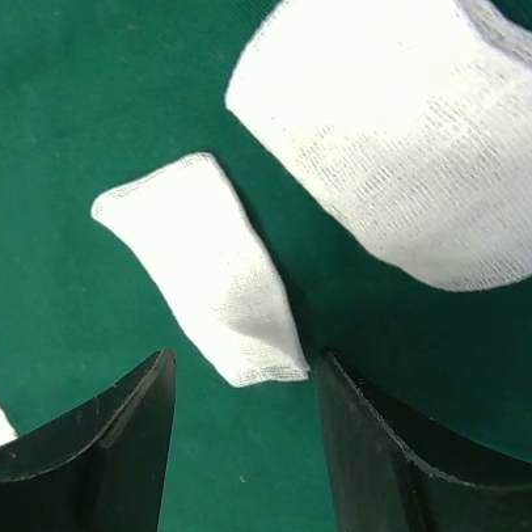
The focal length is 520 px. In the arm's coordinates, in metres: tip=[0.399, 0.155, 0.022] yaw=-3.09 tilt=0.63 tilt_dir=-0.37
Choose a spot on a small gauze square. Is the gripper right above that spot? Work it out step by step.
Small gauze square: at (209, 267)
Spot straight below the gripper: (259, 349)
Error right in the picture ≈ -0.018 m
Error up in the picture ≈ 0.023 m
Picture right, in the arm's axes = (cos(yaw), sin(yaw)) = (cos(-3.09), sin(-3.09)) = (-0.999, -0.052)
Picture up, in the arm's axes = (-sin(yaw), cos(yaw)) = (0.052, -0.999)
Move = error right × picture right + error up × picture up = -0.018 × (-0.999, -0.052) + 0.023 × (0.052, -0.999) = (0.019, -0.022) m
Target = tip + move = (0.399, 0.155) + (0.019, -0.022) = (0.418, 0.133) m
Distance to move = √(0.019² + (-0.022)²) = 0.029 m
Lined up (within 0.02 m)? 0.029 ≥ 0.02, so no
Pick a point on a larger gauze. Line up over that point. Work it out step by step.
Larger gauze: at (450, 150)
Spot straight below the gripper: (259, 349)
Error right in the picture ≈ 0.042 m
Error up in the picture ≈ 0.071 m
Picture right, in the arm's axes = (cos(yaw), sin(yaw)) = (cos(-3.09), sin(-3.09)) = (-0.999, -0.052)
Picture up, in the arm's axes = (-sin(yaw), cos(yaw)) = (0.052, -0.999)
Move = error right × picture right + error up × picture up = 0.042 × (-0.999, -0.052) + 0.071 × (0.052, -0.999) = (-0.038, -0.073) m
Target = tip + move = (0.399, 0.155) + (-0.038, -0.073) = (0.361, 0.082) m
Distance to move = √((-0.038)² + (-0.073)²) = 0.082 m
Lined up already (within 0.02 m)? 0.082 ≥ 0.02, so no
